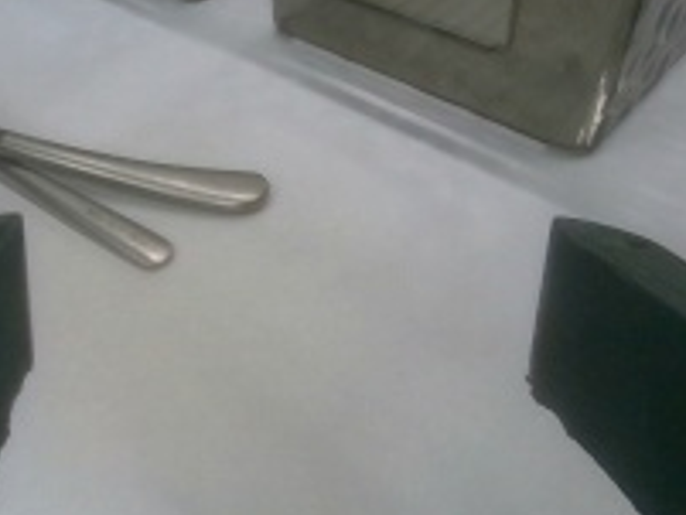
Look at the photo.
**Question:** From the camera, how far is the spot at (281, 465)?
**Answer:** Maybe 20 centimeters.

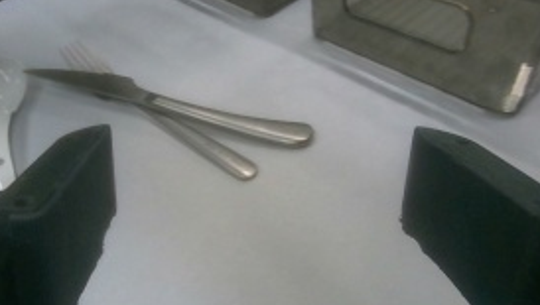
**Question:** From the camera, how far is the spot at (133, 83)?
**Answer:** Maybe 29 centimeters.

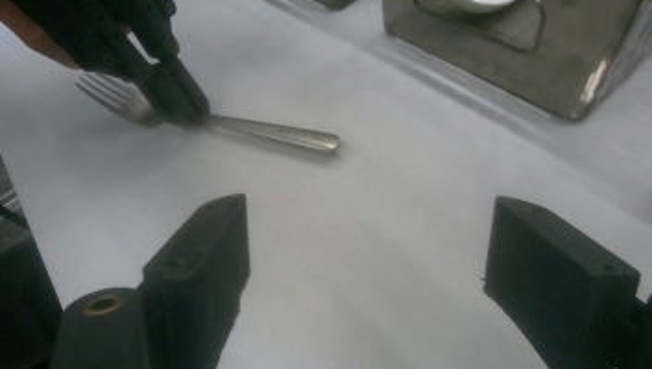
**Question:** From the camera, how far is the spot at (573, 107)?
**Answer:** Maybe 21 centimeters.

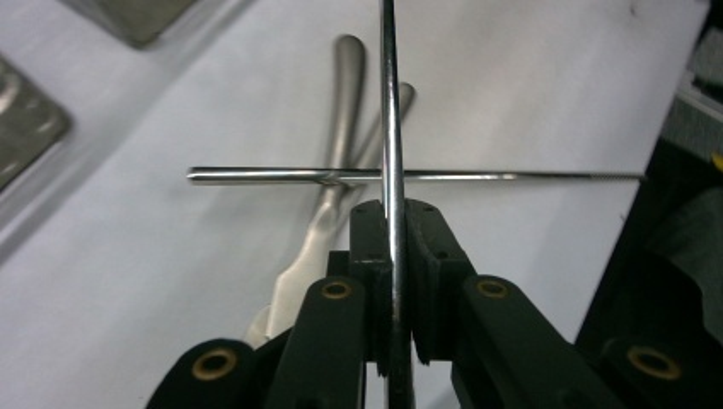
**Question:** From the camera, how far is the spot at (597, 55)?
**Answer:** Maybe 23 centimeters.

